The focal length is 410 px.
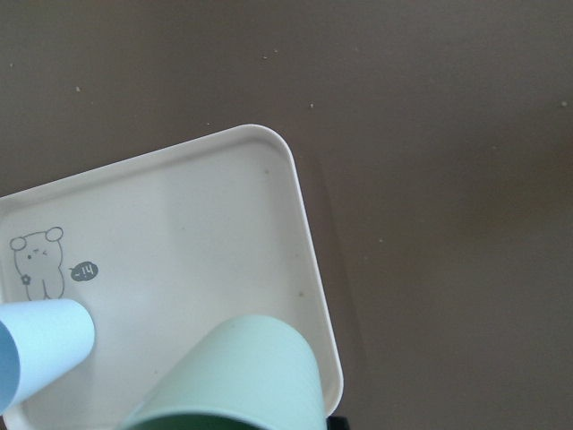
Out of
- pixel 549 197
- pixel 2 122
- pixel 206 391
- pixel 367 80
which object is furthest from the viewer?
pixel 2 122

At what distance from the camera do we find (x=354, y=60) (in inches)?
11.78

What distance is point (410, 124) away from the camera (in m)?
0.288

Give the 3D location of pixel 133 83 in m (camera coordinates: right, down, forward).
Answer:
(-0.129, -0.109, 0.347)

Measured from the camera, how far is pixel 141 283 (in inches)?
13.42

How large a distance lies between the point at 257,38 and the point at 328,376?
0.258 m

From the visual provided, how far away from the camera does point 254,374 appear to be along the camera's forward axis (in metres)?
0.119

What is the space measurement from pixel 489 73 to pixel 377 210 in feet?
0.383

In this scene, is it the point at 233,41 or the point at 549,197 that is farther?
the point at 233,41

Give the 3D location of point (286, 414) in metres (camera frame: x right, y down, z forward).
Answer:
(0.000, 0.050, 0.104)

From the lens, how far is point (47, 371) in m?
0.292

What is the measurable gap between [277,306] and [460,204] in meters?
0.149

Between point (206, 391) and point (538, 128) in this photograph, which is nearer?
point (206, 391)

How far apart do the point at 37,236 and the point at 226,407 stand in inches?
13.45

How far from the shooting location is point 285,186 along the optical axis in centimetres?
31.0

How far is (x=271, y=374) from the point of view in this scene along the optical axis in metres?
0.122

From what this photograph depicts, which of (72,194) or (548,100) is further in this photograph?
(72,194)

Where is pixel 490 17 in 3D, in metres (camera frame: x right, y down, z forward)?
(0.135, -0.131, 0.276)

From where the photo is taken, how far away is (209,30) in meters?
0.329

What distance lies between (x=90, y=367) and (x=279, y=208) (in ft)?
0.707

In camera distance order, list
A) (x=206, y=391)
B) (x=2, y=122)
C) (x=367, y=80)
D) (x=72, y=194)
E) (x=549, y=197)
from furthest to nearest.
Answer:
1. (x=2, y=122)
2. (x=72, y=194)
3. (x=367, y=80)
4. (x=549, y=197)
5. (x=206, y=391)

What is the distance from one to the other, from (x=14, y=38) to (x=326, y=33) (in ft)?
0.958

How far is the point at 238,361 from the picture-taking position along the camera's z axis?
127mm
